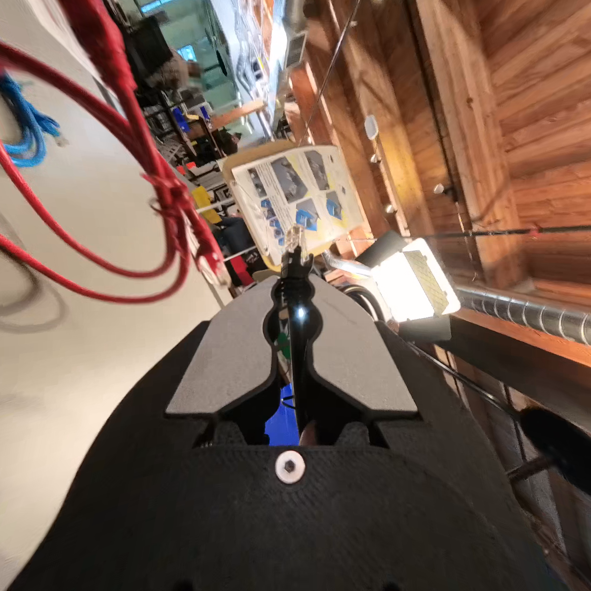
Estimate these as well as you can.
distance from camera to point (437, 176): 3.196 m
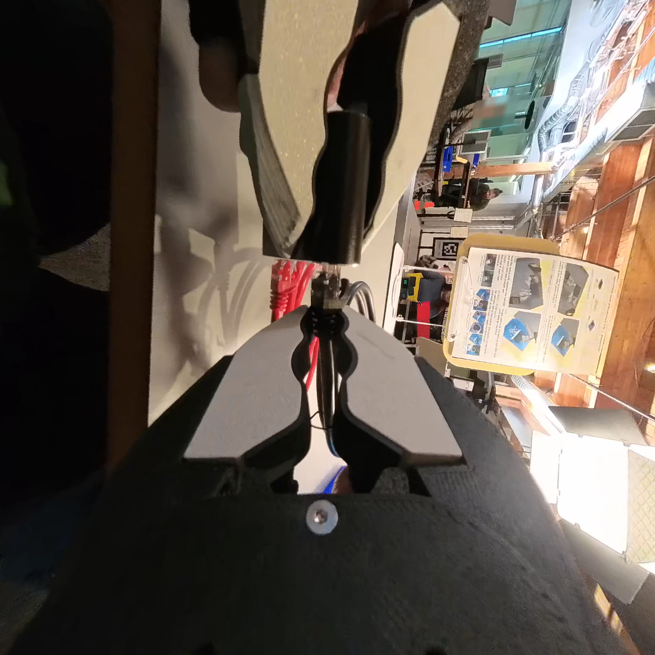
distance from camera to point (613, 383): 3.640 m
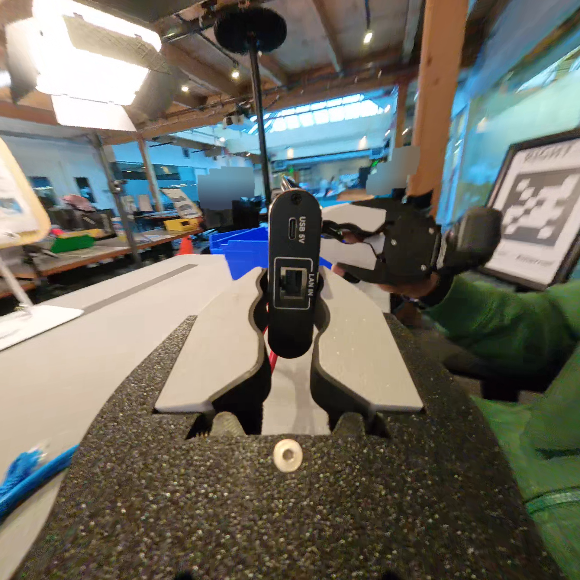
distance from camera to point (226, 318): 0.091 m
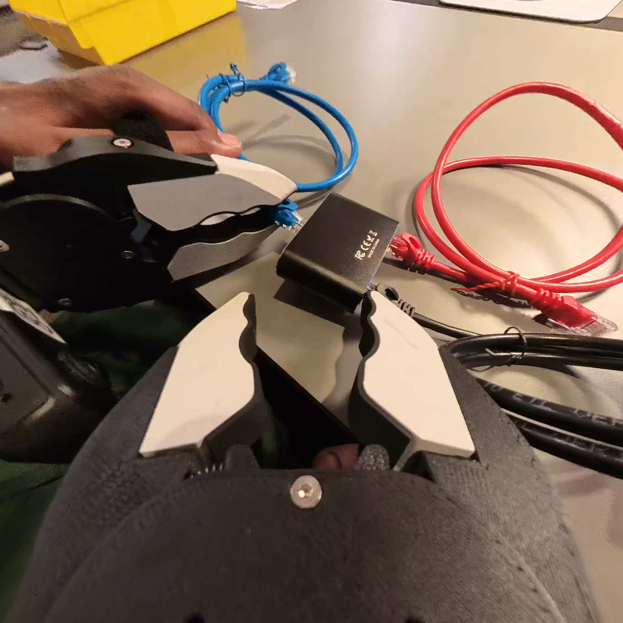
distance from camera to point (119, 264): 0.136 m
